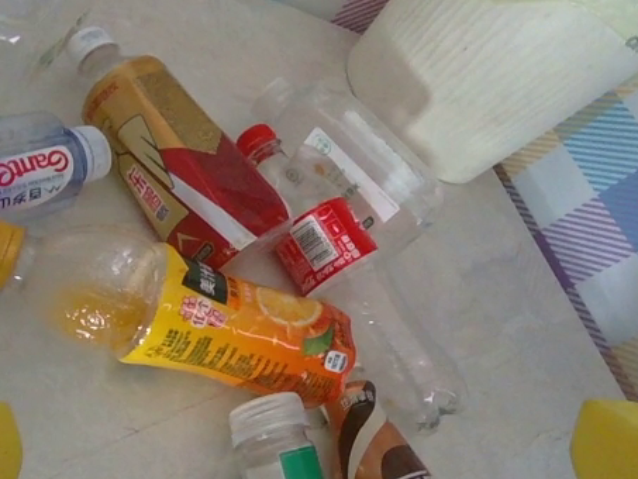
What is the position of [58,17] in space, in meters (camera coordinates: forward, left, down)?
(0.327, 0.161, -0.137)

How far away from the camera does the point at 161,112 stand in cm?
32.0

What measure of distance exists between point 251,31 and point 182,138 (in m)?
0.286

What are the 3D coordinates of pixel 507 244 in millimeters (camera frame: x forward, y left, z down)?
(664, -222, 5)

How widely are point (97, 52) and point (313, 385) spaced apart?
0.800 feet

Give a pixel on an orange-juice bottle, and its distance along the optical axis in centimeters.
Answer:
(227, 327), 27.8 centimeters

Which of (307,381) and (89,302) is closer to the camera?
(89,302)

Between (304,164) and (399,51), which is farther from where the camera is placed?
(399,51)

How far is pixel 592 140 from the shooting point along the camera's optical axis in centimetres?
74.4

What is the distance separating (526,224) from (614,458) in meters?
0.751

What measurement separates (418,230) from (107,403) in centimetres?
24.0

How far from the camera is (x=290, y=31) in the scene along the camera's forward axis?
0.614 m

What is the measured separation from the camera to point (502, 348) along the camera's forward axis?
53.2 centimetres

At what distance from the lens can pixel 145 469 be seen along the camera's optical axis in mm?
271

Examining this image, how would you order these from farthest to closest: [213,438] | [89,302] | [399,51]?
[399,51]
[213,438]
[89,302]

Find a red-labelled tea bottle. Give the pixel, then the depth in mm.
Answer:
[179, 162], 314 mm

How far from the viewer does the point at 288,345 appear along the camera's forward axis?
0.295 metres

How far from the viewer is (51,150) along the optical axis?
26.9 centimetres

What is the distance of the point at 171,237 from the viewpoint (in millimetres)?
329
